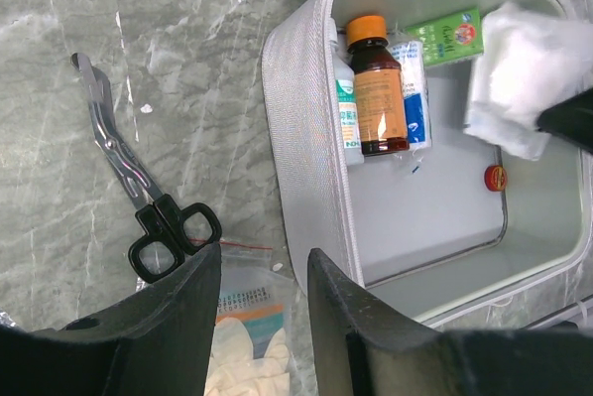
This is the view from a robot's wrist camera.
Sideways move to line up with the orange cap at (365, 27), please. Roughly is fine.
About 0.06 meters to the right, I think.
How far ahead of the fingertips is the white bottle, measured along the gripper's pointing direction? Roughly is fine.
About 0.15 meters along the axis.
hand lined up w/ the white bottle to within 0.02 meters? (Y/N)
N
Is the green box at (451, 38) less than 0.6 meters from the gripper's fingertips? (Y/N)
Y
